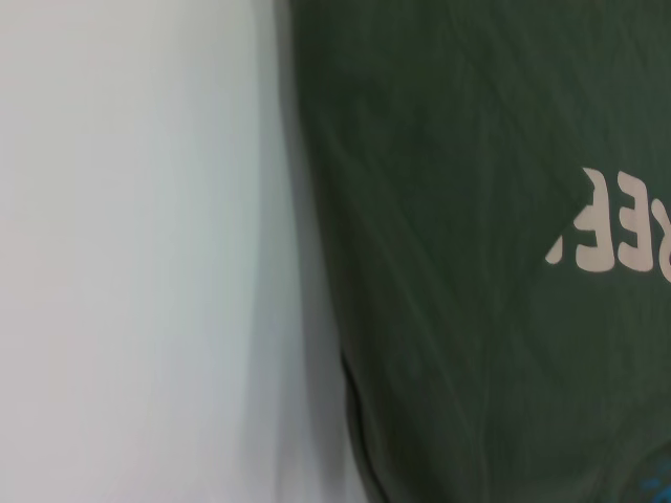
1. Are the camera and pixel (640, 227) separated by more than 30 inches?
No
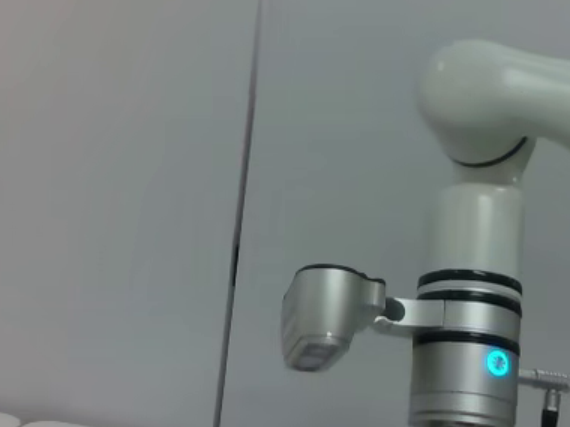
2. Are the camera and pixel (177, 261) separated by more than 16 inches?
Yes
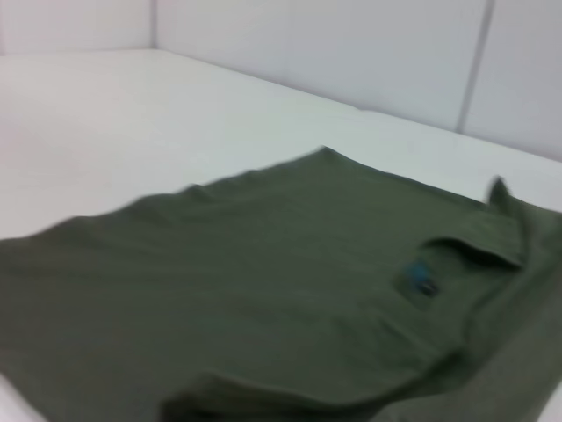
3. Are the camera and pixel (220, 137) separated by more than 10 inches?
Yes
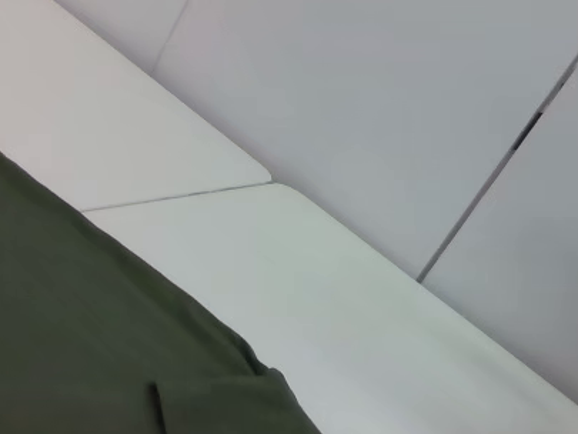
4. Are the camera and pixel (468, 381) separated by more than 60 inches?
No
